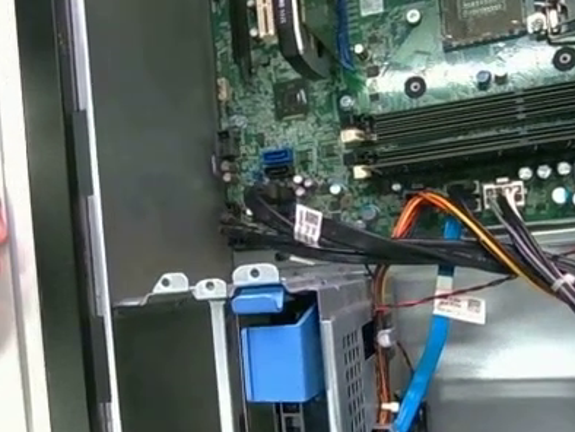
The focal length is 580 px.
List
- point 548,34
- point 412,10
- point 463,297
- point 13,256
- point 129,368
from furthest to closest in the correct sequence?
point 13,256 → point 412,10 → point 548,34 → point 463,297 → point 129,368

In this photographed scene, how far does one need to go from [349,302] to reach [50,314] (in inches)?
4.65

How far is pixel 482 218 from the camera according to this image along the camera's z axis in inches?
11.96

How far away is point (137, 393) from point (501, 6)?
0.876 feet

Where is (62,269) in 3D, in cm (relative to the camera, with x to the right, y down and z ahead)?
(-8.3, 2.0, 21.0)

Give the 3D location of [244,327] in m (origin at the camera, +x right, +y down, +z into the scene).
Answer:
(-0.015, 0.040, 0.205)

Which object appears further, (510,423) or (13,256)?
(13,256)

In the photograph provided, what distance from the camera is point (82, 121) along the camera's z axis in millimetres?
218

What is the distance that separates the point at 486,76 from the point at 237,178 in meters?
0.15

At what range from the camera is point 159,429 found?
26.1 cm

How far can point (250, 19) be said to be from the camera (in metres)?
0.36

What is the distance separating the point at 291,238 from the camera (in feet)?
0.93

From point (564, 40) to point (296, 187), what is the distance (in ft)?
0.52

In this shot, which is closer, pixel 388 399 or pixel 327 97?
pixel 388 399

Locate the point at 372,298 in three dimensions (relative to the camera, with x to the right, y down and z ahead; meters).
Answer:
(0.040, 0.039, 0.273)

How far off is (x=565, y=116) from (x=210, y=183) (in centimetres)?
19.3

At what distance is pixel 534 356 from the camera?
12.36 inches

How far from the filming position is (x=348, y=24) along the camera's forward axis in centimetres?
34.2

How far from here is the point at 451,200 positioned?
0.916ft

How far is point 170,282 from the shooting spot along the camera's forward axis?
215mm

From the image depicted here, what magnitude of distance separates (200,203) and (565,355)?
21.6 cm

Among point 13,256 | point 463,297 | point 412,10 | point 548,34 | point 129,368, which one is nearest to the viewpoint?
point 129,368

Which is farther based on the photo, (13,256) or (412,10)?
(13,256)
